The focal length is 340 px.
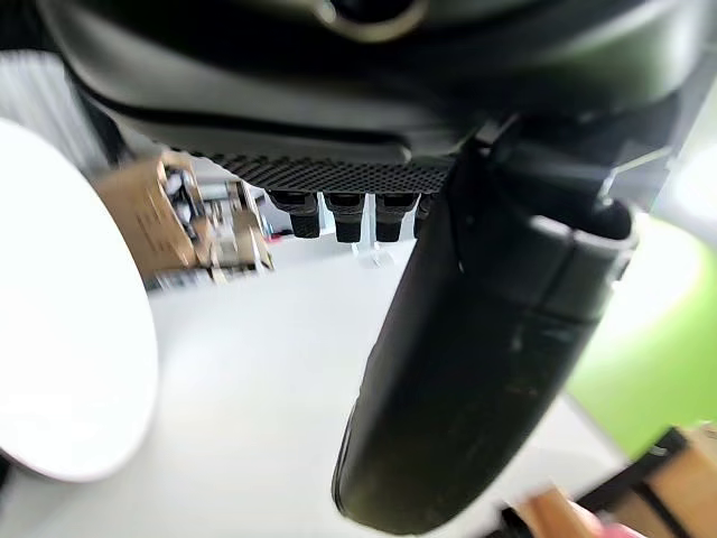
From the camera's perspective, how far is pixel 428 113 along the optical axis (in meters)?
0.047

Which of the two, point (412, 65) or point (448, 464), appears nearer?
point (412, 65)

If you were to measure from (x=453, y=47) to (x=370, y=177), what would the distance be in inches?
1.59

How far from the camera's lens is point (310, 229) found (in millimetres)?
176

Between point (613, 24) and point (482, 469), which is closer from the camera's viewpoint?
point (613, 24)

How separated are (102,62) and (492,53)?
0.050 meters

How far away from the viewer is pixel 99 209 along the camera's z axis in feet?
3.098

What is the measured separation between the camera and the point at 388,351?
0.063 m

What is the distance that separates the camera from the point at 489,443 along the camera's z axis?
0.063 meters

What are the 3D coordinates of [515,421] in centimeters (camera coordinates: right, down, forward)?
(2.5, 2.5, 6.1)

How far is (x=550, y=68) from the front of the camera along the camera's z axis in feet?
0.134

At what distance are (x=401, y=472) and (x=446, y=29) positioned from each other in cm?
7.4

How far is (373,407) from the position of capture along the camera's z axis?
6.6cm

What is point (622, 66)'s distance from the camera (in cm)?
4.2

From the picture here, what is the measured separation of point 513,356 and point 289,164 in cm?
5.6

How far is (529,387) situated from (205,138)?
68 mm

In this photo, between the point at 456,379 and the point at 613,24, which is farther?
the point at 456,379

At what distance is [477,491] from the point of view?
0.071m

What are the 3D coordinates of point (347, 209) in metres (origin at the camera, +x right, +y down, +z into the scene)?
(-0.012, -0.032, 0.144)

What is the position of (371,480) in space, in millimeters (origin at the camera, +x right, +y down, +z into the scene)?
(-1, 42, 73)

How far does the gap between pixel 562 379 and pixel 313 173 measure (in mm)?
63
